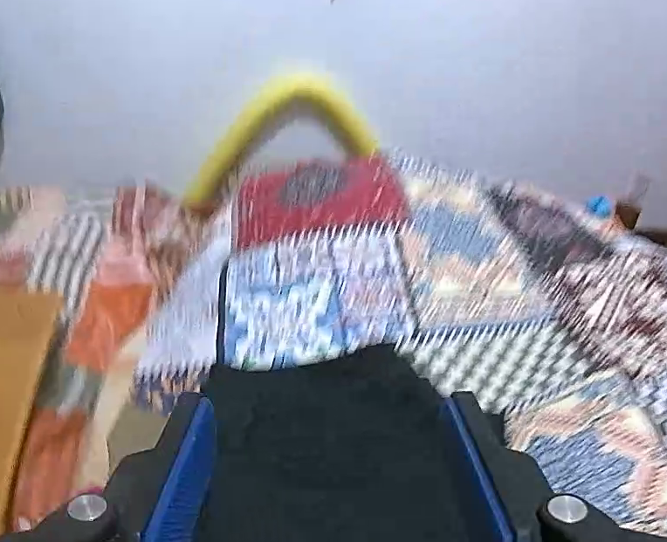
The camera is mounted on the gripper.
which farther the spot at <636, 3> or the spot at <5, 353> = spot at <636, 3>
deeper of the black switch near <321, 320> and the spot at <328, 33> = Not visible
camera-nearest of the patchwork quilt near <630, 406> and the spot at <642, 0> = patchwork quilt near <630, 406>
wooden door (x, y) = No wooden door visible
